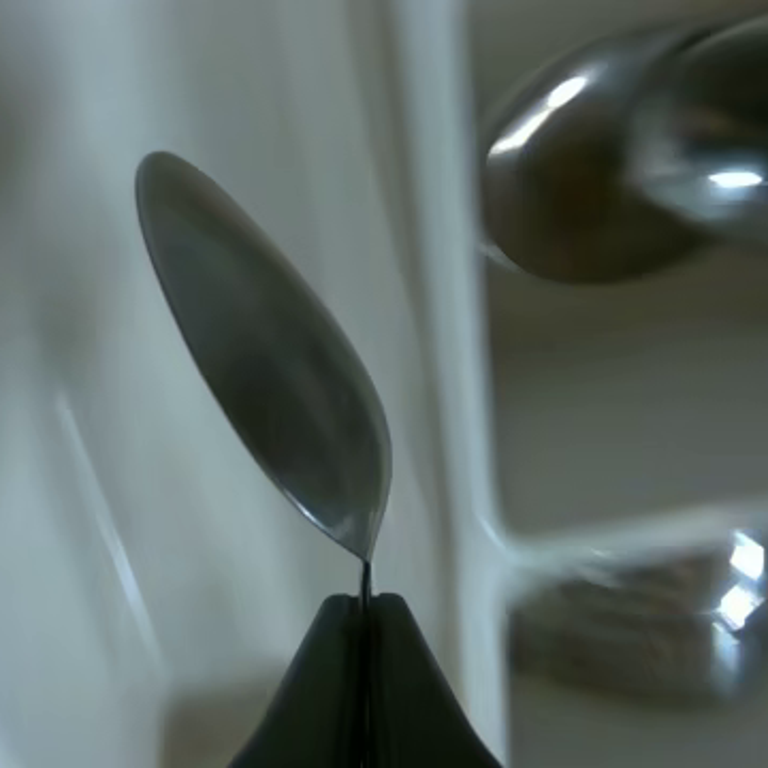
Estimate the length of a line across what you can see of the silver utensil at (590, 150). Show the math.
True size ~ 4.2 cm
Opposite edges: (589, 282), (591, 43)
Size in the image = sqrt((591 - 589)**2 + (282 - 43)**2) = 239 px
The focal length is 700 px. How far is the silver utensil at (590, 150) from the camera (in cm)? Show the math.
Distance from the camera = focal length * true size / size in the image = 700 * 4.2 / 239 = 12.3 cm
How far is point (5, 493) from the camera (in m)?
0.142
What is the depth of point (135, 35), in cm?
11.0
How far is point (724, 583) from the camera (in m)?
0.168
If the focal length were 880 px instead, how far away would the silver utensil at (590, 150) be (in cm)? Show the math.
Distance from the camera = focal length * true size / size in the image = 880 * 4.2 / 239 = 15.5 cm
